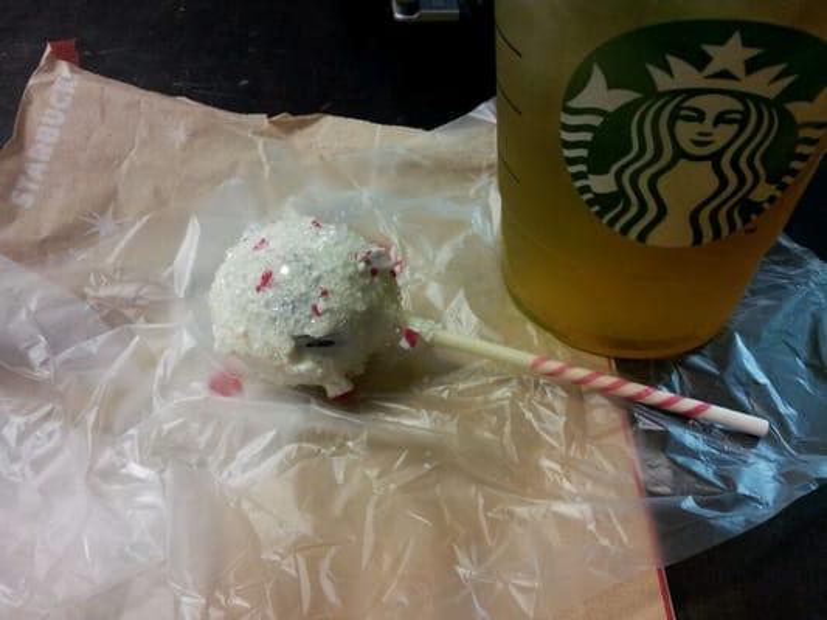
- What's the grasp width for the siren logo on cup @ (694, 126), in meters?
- 0.06 meters
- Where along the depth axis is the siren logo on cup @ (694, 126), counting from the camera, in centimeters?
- 27 centimeters
